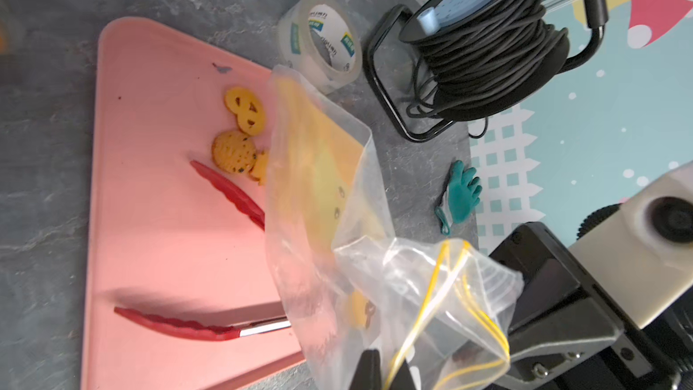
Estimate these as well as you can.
**Which of the gripper's sides, left or right, faces away from the tape roll from the wrist camera's view?**
right

**From the camera's view, is it false that the tape roll is to the left of the gripper?**
no

